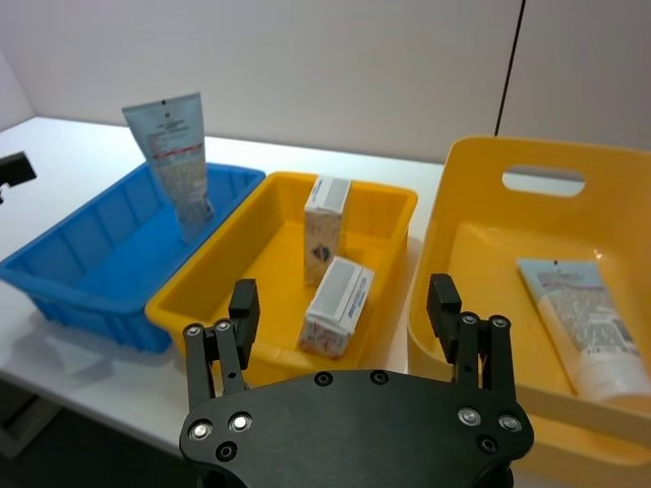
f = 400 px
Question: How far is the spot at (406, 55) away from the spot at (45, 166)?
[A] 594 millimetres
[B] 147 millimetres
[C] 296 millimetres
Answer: A

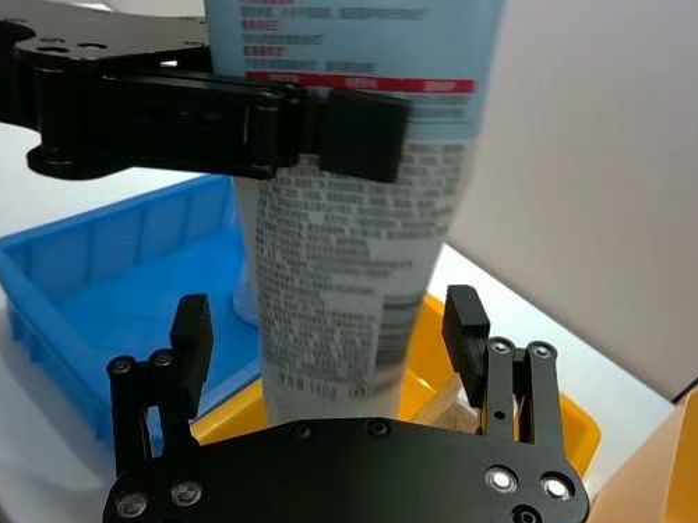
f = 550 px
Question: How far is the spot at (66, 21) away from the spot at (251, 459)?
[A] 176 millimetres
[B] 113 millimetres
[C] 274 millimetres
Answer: B

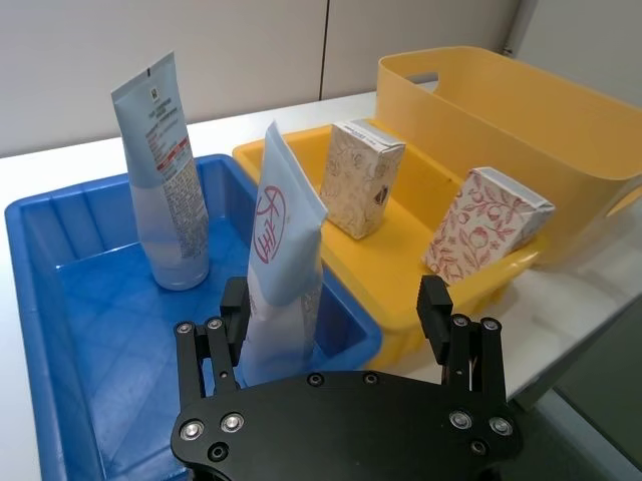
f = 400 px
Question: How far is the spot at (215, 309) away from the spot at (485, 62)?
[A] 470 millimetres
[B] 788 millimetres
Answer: A

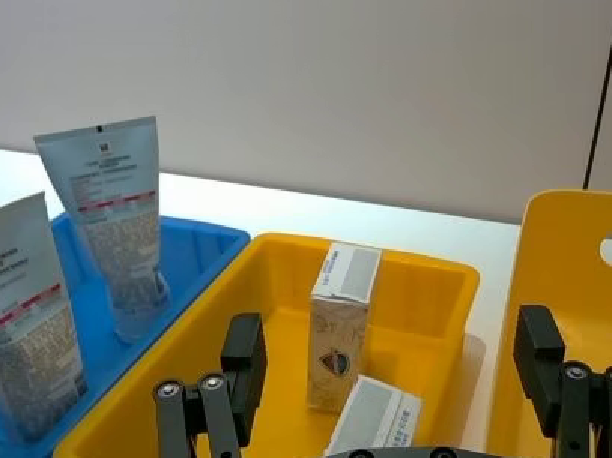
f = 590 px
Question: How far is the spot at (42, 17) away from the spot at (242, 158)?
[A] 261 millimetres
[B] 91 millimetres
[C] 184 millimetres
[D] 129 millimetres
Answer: A

